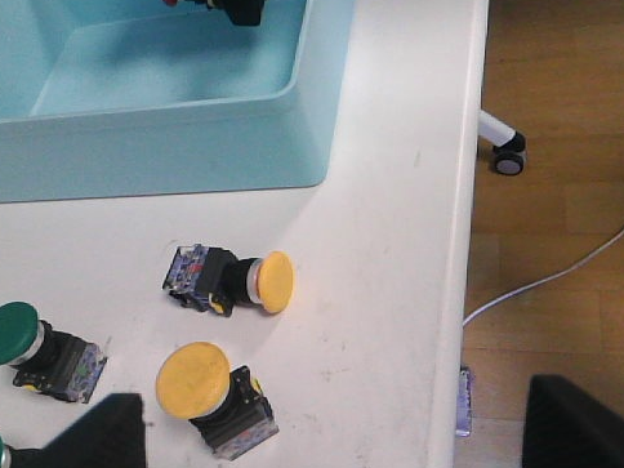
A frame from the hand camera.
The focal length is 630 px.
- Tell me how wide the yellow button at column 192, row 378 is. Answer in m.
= 0.036
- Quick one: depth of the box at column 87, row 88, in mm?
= 558
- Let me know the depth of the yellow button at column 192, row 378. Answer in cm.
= 30.9
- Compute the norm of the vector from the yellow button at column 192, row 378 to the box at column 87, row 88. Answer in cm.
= 35.2
